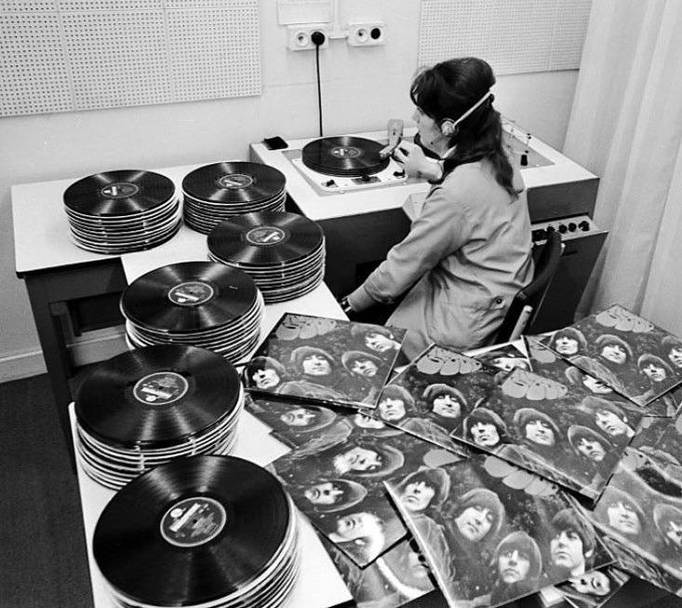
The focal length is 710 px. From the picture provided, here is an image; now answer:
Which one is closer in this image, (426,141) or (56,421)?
(426,141)

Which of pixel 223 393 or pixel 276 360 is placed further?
pixel 276 360

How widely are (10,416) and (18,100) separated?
120 cm

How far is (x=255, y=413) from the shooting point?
5.26 feet

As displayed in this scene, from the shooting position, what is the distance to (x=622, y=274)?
2.84 meters

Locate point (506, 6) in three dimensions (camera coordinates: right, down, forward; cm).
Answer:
(71, -127, 303)

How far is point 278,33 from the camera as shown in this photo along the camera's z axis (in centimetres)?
274

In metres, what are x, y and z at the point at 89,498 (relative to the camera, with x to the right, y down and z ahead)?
(-0.49, 0.38, 1.38)

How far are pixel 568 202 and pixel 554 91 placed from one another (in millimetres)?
852

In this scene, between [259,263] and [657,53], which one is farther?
[657,53]

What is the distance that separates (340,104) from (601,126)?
1.12m

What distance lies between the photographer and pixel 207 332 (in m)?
1.69

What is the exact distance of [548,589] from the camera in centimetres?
125

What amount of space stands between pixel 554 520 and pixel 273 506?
1.78 ft

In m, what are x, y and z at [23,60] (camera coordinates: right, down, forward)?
(-1.09, -0.84, 2.43)

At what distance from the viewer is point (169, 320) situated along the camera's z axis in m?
1.70

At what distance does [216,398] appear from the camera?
144 cm

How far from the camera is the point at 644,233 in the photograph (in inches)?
108

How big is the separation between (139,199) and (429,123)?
923mm

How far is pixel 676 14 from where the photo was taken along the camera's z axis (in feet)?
8.08

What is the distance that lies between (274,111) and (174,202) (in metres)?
0.82

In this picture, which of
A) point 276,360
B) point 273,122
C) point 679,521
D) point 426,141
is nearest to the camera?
point 679,521

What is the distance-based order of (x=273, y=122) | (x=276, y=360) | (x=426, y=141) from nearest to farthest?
(x=276, y=360) → (x=426, y=141) → (x=273, y=122)
